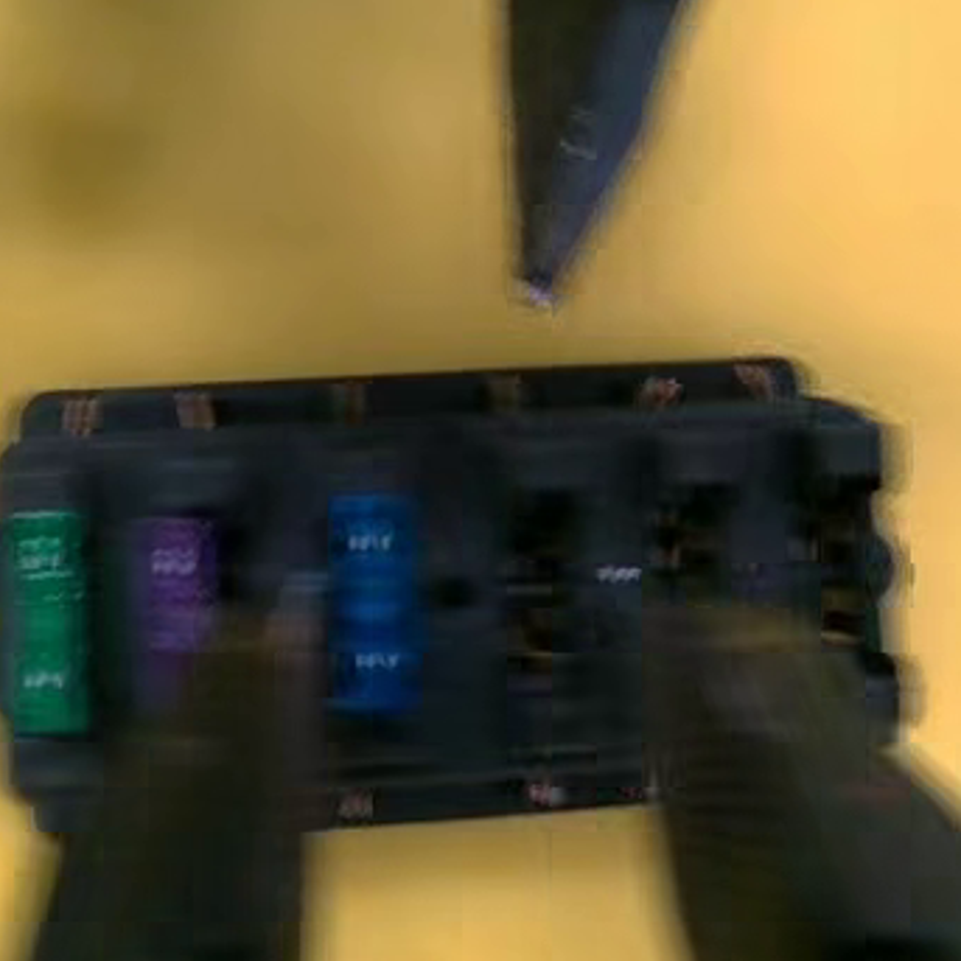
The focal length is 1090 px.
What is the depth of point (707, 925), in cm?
7.7
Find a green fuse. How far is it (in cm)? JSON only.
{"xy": [46, 539], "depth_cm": 10.8}
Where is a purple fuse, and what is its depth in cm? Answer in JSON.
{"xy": [177, 547], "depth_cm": 10.9}
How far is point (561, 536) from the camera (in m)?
0.115
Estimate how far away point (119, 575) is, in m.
0.111
